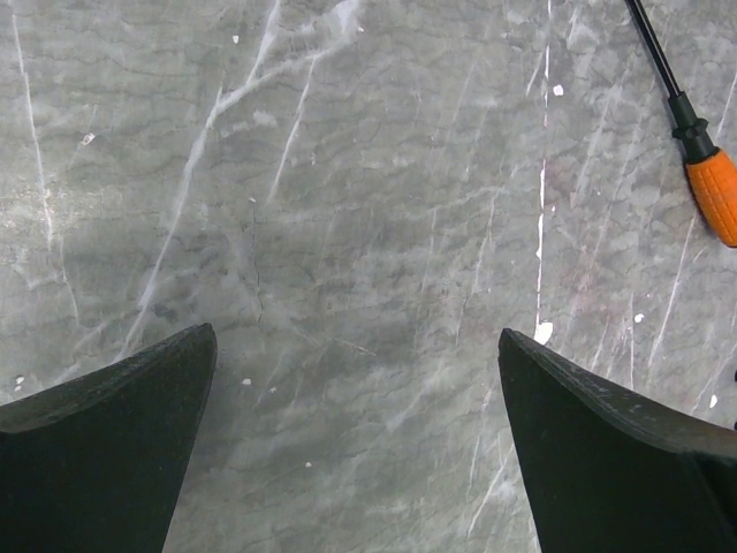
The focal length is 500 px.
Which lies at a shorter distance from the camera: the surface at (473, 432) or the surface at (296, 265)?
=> The surface at (296, 265).
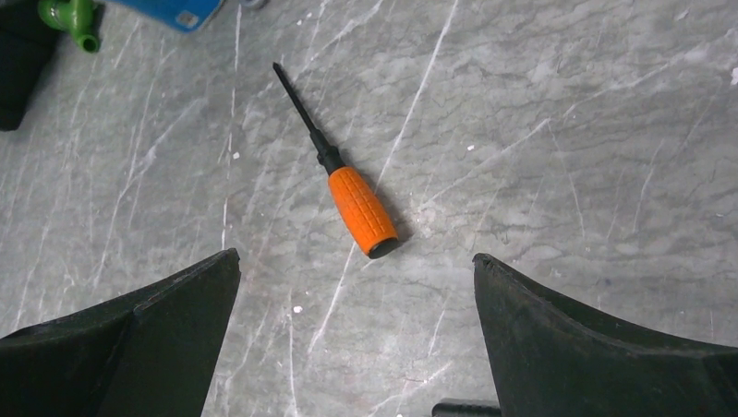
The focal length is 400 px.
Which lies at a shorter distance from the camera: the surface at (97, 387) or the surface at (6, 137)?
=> The surface at (97, 387).
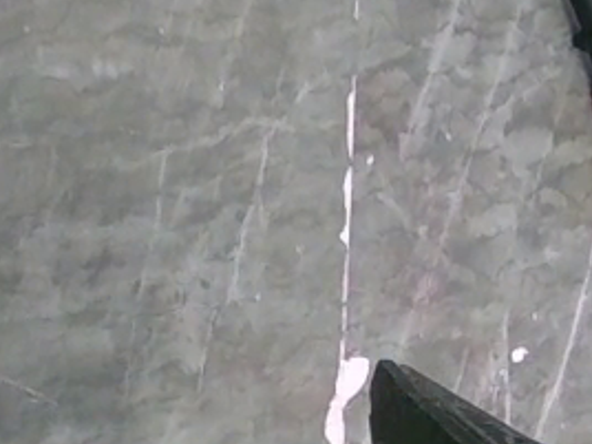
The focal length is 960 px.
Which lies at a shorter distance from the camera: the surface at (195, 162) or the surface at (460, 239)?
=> The surface at (195, 162).
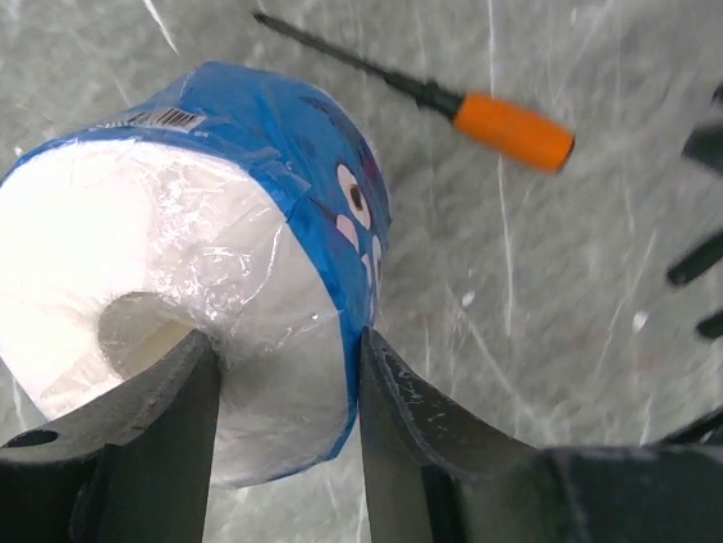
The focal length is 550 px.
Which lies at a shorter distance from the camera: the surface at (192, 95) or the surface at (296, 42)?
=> The surface at (192, 95).
